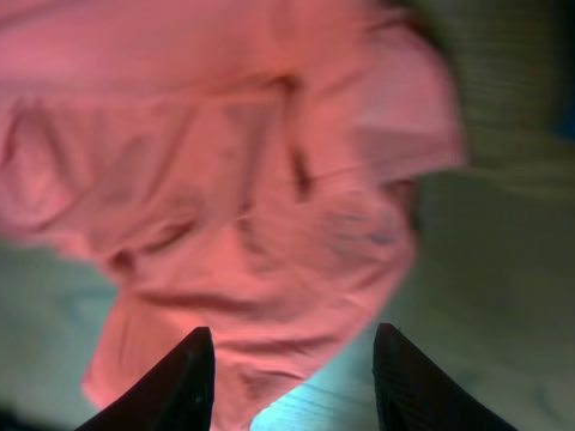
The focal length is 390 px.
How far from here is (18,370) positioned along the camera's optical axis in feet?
1.493

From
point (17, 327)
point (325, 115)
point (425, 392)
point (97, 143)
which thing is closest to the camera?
point (425, 392)

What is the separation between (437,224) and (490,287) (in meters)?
0.080

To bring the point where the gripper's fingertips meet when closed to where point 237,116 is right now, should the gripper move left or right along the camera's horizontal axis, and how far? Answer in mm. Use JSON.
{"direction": "left", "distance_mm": 47}

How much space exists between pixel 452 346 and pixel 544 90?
250 millimetres

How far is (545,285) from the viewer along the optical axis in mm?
360

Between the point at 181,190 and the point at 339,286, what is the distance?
0.599 feet

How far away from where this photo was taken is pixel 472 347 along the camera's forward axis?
379 mm

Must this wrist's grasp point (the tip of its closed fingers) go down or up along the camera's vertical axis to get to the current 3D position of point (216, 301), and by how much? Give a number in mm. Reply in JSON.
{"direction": "down", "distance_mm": 54}

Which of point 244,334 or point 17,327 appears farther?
point 17,327

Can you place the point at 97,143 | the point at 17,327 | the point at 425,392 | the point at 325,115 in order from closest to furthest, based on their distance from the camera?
the point at 425,392 < the point at 325,115 < the point at 97,143 < the point at 17,327

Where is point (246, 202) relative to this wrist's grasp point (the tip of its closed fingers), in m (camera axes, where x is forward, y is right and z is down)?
(0.284, -0.041, -0.047)

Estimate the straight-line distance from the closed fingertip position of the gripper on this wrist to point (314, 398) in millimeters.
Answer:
355

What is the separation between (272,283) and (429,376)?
331 mm

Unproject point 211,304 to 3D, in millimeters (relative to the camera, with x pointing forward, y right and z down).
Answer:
(406, -79, 93)

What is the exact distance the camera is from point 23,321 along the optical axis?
442 mm

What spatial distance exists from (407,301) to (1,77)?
464 mm

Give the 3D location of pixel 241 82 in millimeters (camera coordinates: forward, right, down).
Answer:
(361, -43, -124)

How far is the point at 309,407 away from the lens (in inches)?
16.31

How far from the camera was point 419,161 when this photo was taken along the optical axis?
35.4 cm

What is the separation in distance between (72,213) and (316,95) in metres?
0.280

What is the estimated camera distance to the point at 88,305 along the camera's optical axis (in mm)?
427

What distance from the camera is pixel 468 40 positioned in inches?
12.98

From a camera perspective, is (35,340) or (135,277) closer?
(135,277)

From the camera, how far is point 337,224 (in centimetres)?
37.2

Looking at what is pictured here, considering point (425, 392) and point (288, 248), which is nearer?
point (425, 392)

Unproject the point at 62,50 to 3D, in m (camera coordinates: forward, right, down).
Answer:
(0.377, -0.219, -0.161)
